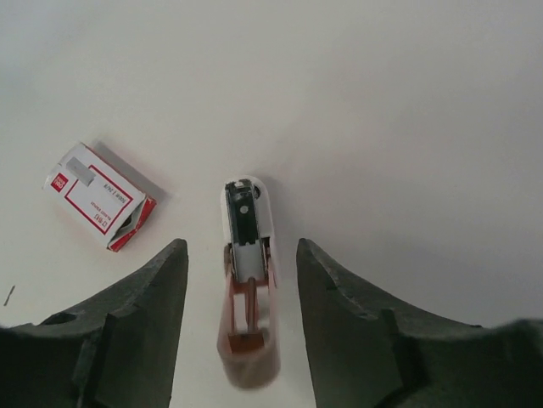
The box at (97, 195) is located 11.3 centimetres from the end effector's fingertips.
